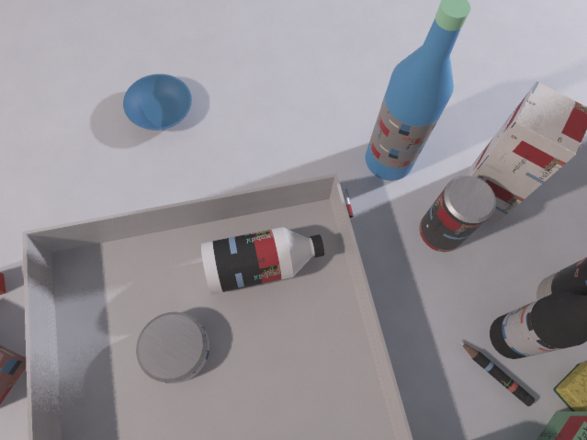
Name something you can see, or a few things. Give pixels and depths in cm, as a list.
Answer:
- bottle (416, 95): 54.1 cm
- marker (500, 376): 60.4 cm
- box (531, 146): 53.7 cm

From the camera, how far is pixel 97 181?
2.325 ft

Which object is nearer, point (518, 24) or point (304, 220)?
point (304, 220)

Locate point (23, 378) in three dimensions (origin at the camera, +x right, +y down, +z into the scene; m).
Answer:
(-0.335, 0.198, 0.604)

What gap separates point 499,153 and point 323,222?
254 millimetres

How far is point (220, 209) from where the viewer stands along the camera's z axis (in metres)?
0.656

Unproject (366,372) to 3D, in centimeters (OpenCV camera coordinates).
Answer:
(9.6, 19.9, 61.3)

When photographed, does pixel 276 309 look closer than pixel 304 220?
Yes

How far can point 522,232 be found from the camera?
0.696m

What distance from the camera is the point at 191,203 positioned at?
2.029 ft

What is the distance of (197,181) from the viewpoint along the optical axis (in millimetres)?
713

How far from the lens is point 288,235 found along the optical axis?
61.4cm

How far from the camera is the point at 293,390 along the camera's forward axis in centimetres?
60.2

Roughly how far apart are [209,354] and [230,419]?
84 mm

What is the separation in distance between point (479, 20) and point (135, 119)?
2.040ft

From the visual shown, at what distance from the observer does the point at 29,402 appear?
0.525m

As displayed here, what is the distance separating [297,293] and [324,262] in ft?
0.195

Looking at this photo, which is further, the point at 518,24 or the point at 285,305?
the point at 518,24
